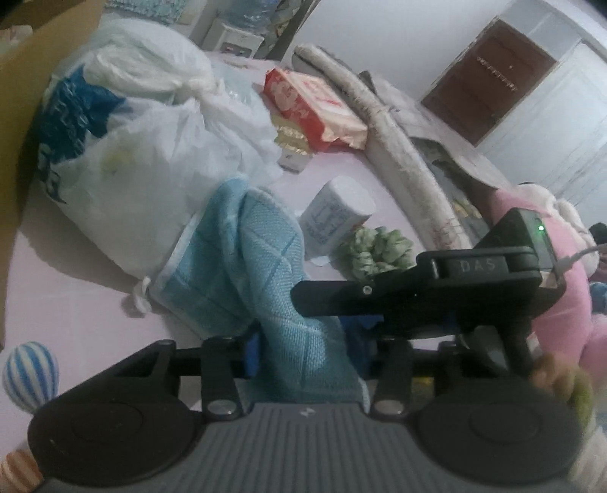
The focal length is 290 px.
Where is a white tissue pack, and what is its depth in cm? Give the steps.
Location: (338, 216)
Edges: (312, 199), (348, 236)
Size in the image = sqrt((348 - 312)^2 + (236 - 199)^2) = 52 px
Physical size ≈ 4.3 cm
Depth = focal length * physical size / size in the image = 290 * 4.3 / 52 = 24.0 cm
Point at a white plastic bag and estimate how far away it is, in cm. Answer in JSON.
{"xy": [125, 178], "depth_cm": 12.2}
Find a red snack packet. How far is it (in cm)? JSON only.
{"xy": [307, 102], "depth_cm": 35.5}
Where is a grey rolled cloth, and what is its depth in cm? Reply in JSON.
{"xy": [398, 144], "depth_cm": 39.3}
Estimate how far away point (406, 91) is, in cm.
227.5
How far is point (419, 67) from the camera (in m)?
2.039
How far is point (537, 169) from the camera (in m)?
1.866
